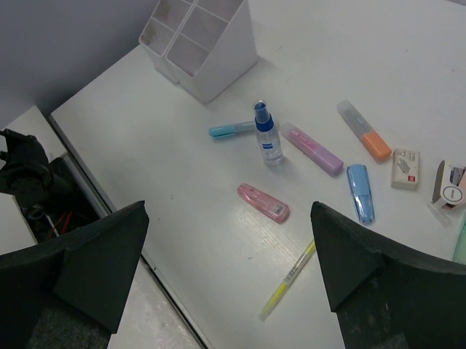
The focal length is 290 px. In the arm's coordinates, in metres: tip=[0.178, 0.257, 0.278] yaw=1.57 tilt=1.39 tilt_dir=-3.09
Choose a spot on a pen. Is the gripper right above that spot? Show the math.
Pen: pixel (304, 257)
Going straight down, the gripper lands at: (283, 282)
Offset right in the image: about 0.030 m
Offset up in the image: about 0.030 m
Image right, in the arm's axes = (cos(yaw), sin(yaw)) = (cos(1.57), sin(1.57)) = (0.001, 1.000)
Image up, in the arm's axes = (-sin(yaw), cos(yaw)) = (-1.000, 0.001)
Move = offset right * image right + offset up * image up = 0.030 * (0.001, 1.000) + 0.030 * (-1.000, 0.001) = (-0.030, 0.030) m
Goal = tip + move = (0.178, 0.257) + (-0.030, 0.030) = (0.148, 0.287) m
Length of the move = sqrt((-0.030)^2 + 0.030^2) = 0.042 m
Lined up (within 0.02 m)? 0.042 >= 0.02, so no
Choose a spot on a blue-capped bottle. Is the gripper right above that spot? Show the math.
Blue-capped bottle: pixel (267, 134)
Going straight down, the gripper lands at: (283, 282)
Offset right in the image: about -0.001 m
Offset up in the image: about 0.173 m
Image right, in the arm's axes = (cos(yaw), sin(yaw)) = (cos(1.57), sin(1.57)) = (0.001, 1.000)
Image up, in the arm's axes = (-sin(yaw), cos(yaw)) = (-1.000, 0.001)
Move = offset right * image right + offset up * image up = -0.001 * (0.001, 1.000) + 0.173 * (-1.000, 0.001) = (-0.173, -0.001) m
Goal = tip + move = (0.178, 0.257) + (-0.173, -0.001) = (0.005, 0.256) m
Length of the move = sqrt((-0.173)^2 + (-0.001)^2) = 0.173 m
Lined up (within 0.02 m)? 0.173 >= 0.02, so no
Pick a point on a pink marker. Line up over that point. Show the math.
Pink marker: pixel (328, 161)
Going straight down, the gripper lands at: (283, 282)
Offset right in the image: about 0.077 m
Offset up in the image: about 0.162 m
Image right, in the arm's axes = (cos(yaw), sin(yaw)) = (cos(1.57), sin(1.57)) = (0.001, 1.000)
Image up, in the arm's axes = (-sin(yaw), cos(yaw)) = (-1.000, 0.001)
Move = offset right * image right + offset up * image up = 0.077 * (0.001, 1.000) + 0.162 * (-1.000, 0.001) = (-0.162, 0.077) m
Goal = tip + move = (0.178, 0.257) + (-0.162, 0.077) = (0.016, 0.334) m
Length of the move = sqrt((-0.162)^2 + 0.077^2) = 0.179 m
Lined up to begin with (within 0.02 m)? 0.179 >= 0.02, so no
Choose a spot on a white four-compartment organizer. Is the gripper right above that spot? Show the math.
White four-compartment organizer: pixel (198, 41)
Going straight down, the gripper lands at: (283, 282)
Offset right in the image: about -0.111 m
Offset up in the image: about 0.382 m
Image right, in the arm's axes = (cos(yaw), sin(yaw)) = (cos(1.57), sin(1.57)) = (0.001, 1.000)
Image up, in the arm's axes = (-sin(yaw), cos(yaw)) = (-1.000, 0.001)
Move = offset right * image right + offset up * image up = -0.111 * (0.001, 1.000) + 0.382 * (-1.000, 0.001) = (-0.382, -0.111) m
Goal = tip + move = (0.178, 0.257) + (-0.382, -0.111) = (-0.204, 0.146) m
Length of the move = sqrt((-0.382)^2 + (-0.111)^2) = 0.398 m
Lined up (within 0.02 m)? 0.398 >= 0.02, so no
